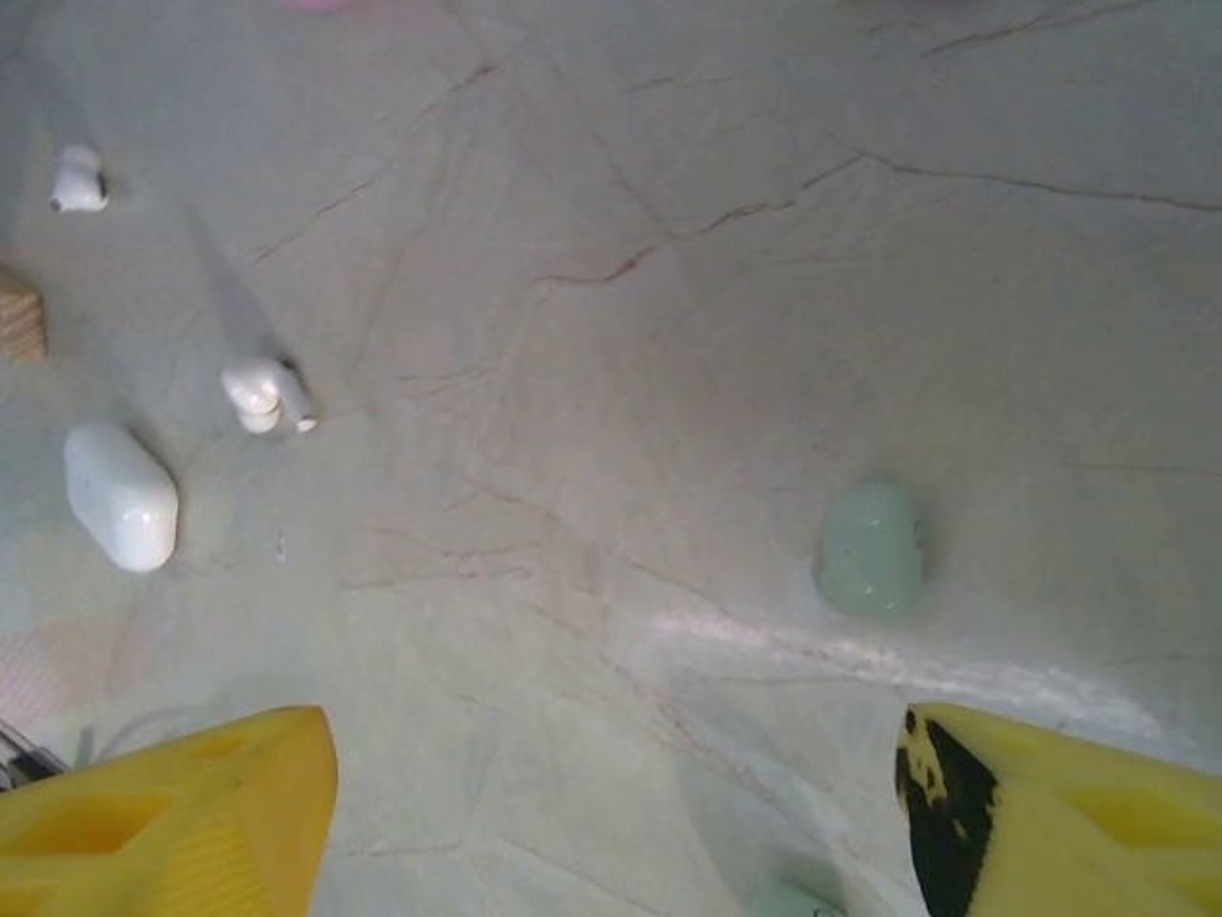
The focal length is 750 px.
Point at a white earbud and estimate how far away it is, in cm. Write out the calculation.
Position in the image: (79, 191)
Endpoints: (79, 146), (79, 211)
Size in pixels = 211 - 146 = 65 px
Physical size ≈ 2.3 cm
Depth = focal length * physical size / size in pixels = 750 * 2.3 / 65 = 26.5 cm
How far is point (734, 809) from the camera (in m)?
0.15
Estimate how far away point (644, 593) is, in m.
0.15
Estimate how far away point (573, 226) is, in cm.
14.9
